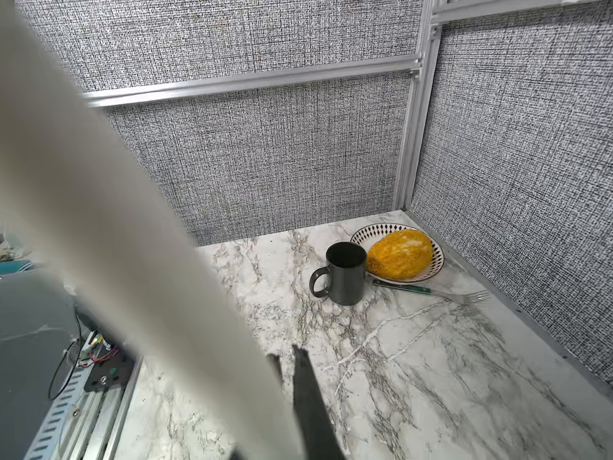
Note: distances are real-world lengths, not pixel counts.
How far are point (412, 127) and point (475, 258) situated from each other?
368mm

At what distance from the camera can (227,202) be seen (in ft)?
2.462

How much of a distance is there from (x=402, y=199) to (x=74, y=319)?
0.938 m

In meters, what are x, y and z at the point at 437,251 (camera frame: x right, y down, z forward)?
(0.304, 0.046, 0.629)

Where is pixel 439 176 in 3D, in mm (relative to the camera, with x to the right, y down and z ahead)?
(368, -142, 746)

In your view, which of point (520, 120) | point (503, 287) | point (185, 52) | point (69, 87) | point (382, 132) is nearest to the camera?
point (69, 87)

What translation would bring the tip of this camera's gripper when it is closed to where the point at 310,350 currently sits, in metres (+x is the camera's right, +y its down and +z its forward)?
(0.011, 0.156, 0.376)

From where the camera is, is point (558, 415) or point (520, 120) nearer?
point (558, 415)

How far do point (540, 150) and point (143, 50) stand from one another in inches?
32.20

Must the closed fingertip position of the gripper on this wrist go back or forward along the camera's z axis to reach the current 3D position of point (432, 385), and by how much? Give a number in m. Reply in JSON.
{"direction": "forward", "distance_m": 0.328}

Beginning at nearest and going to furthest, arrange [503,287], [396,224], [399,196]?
[503,287]
[396,224]
[399,196]

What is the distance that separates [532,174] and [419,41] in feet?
1.302

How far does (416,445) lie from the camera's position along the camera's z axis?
14.30 inches

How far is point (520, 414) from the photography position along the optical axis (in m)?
0.392

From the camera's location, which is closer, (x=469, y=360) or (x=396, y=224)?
(x=469, y=360)

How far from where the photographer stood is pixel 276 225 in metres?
0.831

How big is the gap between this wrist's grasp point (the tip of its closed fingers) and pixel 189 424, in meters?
0.402

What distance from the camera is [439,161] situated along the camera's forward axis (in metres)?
0.734

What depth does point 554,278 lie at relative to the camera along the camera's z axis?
0.503 meters

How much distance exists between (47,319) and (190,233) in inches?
14.42

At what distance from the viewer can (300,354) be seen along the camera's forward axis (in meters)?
0.096

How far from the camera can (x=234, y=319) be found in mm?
65

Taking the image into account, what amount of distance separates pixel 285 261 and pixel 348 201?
1.011 feet

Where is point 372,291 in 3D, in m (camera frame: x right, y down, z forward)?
(0.143, 0.125, 0.581)

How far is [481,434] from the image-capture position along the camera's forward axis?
37.3 cm

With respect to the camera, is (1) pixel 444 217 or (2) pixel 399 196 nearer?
(1) pixel 444 217

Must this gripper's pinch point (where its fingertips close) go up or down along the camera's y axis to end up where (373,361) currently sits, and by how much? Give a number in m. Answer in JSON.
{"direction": "down", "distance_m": 0.162}
